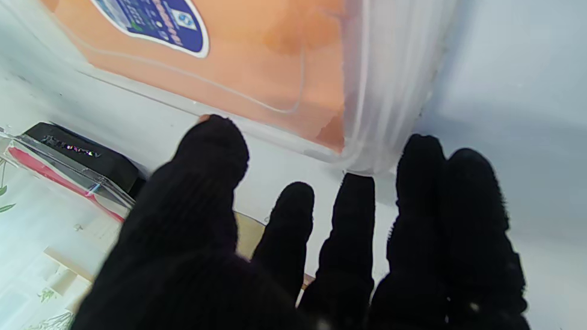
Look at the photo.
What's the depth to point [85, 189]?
0.395 metres
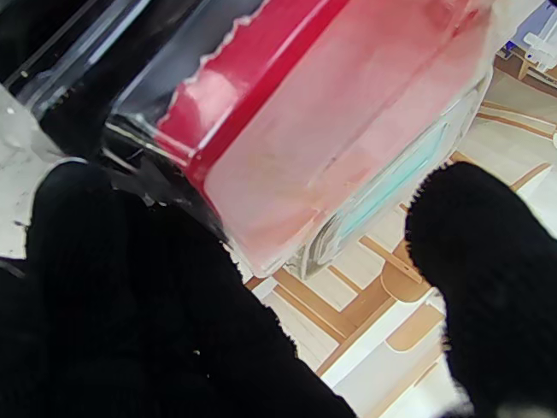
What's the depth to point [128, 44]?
0.092 metres
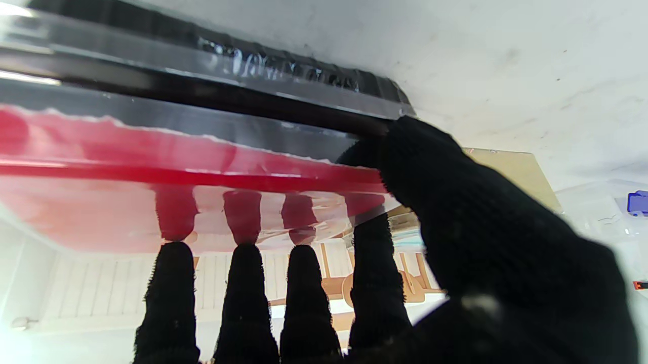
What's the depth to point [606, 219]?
0.307 metres
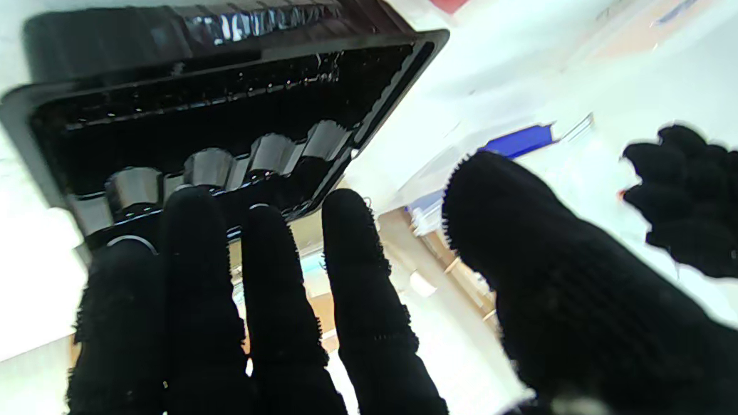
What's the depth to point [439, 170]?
0.479 metres
